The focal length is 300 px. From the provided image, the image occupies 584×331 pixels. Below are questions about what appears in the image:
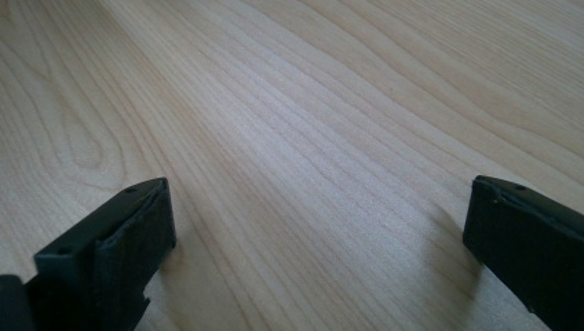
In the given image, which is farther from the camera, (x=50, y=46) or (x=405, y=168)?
(x=50, y=46)

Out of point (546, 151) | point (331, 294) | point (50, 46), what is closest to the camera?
point (331, 294)

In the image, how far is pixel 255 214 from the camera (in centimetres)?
10.0

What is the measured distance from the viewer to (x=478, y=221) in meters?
0.078

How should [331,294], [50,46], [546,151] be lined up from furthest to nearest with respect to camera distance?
[50,46], [546,151], [331,294]

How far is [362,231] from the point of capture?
0.321ft

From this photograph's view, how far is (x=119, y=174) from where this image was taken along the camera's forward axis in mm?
106

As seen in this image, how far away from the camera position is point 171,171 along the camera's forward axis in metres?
0.107

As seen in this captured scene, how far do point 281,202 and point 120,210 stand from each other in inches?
1.98

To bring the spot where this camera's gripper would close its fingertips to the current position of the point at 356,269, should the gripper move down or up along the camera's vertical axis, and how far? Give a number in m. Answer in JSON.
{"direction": "down", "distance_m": 0.026}

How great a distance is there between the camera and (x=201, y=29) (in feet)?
0.459

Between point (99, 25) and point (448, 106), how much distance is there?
0.531ft

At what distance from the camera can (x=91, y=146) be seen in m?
0.111

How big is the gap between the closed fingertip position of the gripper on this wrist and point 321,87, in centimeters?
4.1

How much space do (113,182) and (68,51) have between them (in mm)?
75

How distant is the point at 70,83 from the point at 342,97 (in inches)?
4.49

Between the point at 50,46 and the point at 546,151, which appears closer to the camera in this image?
the point at 546,151

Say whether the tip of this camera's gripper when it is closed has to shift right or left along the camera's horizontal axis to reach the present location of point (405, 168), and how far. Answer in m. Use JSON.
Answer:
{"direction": "right", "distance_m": 0.032}

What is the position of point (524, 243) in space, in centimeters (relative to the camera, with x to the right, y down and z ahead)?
(5.0, 1.7, 6.4)

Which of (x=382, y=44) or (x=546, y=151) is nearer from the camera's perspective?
(x=546, y=151)

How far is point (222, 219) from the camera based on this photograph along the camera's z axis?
99 millimetres

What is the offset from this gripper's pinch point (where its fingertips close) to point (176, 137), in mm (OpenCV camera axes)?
(-52, -17, 1)

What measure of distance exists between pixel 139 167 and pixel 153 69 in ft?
0.156

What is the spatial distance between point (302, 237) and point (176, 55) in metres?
0.097

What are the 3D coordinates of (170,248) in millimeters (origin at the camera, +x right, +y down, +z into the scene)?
(-37, 26, 92)

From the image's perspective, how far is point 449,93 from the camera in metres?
0.124

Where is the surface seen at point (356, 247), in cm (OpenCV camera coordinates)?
(2.1, 2.6, 9.5)
